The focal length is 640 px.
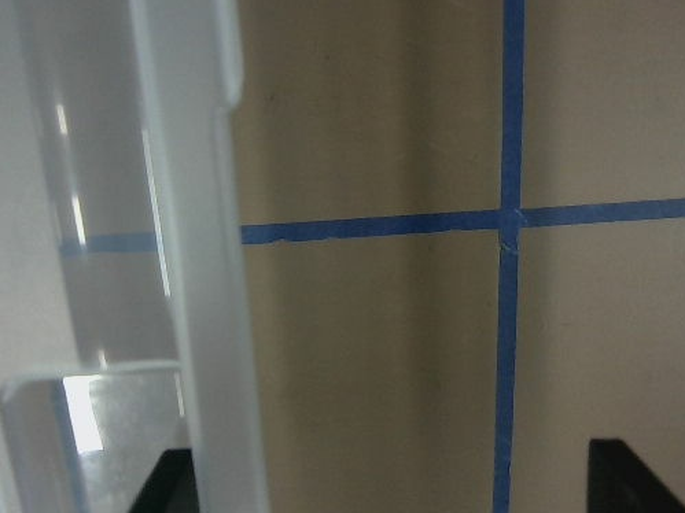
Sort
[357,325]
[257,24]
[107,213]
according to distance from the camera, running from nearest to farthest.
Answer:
[257,24], [107,213], [357,325]

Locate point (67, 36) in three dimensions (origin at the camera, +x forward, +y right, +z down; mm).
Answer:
(282, -123, -99)

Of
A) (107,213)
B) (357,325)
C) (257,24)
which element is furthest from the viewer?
(357,325)

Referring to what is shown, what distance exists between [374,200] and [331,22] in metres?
0.086

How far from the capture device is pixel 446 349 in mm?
343

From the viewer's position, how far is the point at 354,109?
11.79 inches

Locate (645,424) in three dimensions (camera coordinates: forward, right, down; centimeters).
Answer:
(36.5, 17.2, 9.5)

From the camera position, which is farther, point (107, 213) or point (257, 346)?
point (257, 346)

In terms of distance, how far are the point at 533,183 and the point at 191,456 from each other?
0.230 metres

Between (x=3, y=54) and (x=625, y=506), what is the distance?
296 mm

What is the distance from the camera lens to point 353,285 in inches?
12.95

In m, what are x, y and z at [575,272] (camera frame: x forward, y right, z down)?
(0.332, 0.121, 0.008)

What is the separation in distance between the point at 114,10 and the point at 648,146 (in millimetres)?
260

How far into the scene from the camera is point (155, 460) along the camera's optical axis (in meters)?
0.348

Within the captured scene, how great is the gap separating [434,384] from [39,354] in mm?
208

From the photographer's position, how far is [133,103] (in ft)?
0.963

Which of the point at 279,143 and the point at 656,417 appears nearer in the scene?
the point at 279,143

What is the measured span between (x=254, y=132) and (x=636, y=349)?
23.4cm

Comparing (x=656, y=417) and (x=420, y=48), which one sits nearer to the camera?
(x=420, y=48)

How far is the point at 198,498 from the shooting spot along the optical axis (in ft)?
0.484

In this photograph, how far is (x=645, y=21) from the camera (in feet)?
0.958

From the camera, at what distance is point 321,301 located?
33.1 cm

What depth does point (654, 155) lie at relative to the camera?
12.34 inches
